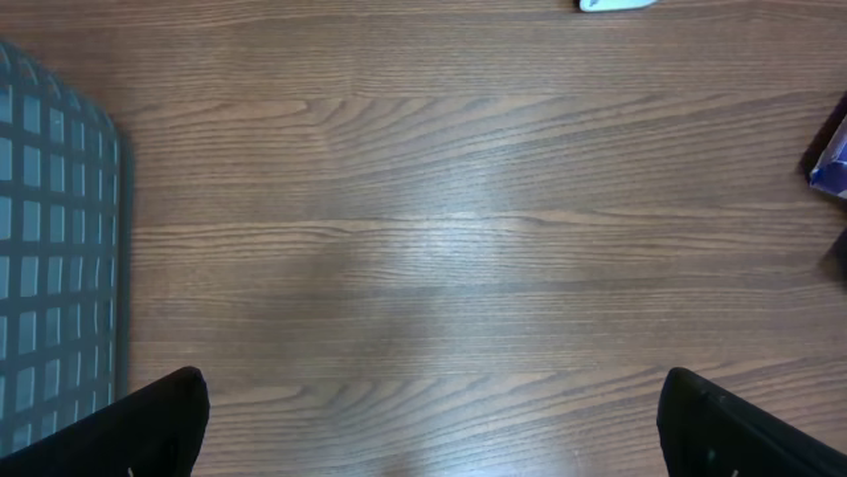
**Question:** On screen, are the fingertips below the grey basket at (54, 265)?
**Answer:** yes

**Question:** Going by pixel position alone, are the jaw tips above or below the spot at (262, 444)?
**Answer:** above

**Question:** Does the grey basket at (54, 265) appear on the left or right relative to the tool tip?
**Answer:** left

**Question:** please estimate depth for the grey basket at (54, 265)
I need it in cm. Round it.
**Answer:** 32 cm

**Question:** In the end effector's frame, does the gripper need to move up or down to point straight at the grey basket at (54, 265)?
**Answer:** down

